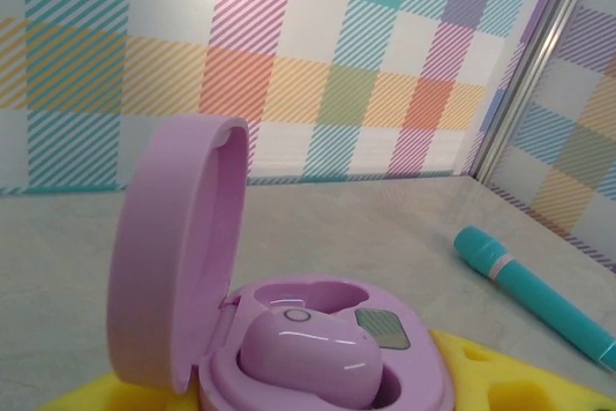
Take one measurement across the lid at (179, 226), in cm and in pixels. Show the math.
True span ≈ 3.5 cm
Endpoints: (149, 384), (201, 116)
Span in pixels = √((201 - 149)² + (384 - 116)²) = 273 px
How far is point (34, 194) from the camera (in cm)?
49.0
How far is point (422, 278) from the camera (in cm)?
52.3
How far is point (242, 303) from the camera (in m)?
0.09
